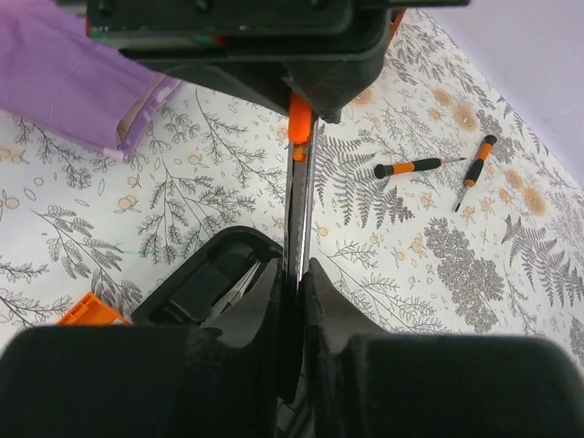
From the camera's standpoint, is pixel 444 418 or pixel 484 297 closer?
pixel 444 418

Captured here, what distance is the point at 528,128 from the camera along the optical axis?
53.4cm

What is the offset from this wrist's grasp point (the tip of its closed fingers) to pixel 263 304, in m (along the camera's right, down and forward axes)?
(-0.008, 0.003, -0.055)

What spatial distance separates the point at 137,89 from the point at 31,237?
0.449 ft

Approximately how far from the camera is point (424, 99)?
18.23 inches

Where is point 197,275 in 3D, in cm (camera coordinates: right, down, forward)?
(-7.0, 3.7, 25.6)

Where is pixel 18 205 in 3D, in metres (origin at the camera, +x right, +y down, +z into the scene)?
(-0.198, -0.012, 0.252)

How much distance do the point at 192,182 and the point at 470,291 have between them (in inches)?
12.16

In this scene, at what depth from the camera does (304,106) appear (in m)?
0.120

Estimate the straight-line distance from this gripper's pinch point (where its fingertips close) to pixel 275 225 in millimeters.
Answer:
176

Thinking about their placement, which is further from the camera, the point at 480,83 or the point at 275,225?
the point at 480,83

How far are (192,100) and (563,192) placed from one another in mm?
523

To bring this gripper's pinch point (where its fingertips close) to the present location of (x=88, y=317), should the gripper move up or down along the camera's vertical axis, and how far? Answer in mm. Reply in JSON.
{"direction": "down", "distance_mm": 45}

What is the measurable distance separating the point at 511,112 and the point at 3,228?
62.2 centimetres

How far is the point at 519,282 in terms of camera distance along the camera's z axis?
0.418 m

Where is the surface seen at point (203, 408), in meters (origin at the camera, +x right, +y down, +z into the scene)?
(-0.011, 0.022, 0.042)

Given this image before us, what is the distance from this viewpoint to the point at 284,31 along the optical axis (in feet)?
0.191

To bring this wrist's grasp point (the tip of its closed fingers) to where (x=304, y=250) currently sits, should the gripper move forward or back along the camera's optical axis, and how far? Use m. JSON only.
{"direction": "back", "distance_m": 0.026}

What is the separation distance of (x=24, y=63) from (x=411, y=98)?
1.307ft

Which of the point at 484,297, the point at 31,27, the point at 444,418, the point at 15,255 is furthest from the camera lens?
the point at 484,297

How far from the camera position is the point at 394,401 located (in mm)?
31

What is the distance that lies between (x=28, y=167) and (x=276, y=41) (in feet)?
0.907

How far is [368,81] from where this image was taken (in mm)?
80

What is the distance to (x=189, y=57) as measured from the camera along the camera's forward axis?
7.5cm

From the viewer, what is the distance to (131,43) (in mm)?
70

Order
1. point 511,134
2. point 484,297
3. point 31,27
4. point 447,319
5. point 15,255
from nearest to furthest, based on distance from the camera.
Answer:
1. point 15,255
2. point 31,27
3. point 447,319
4. point 484,297
5. point 511,134
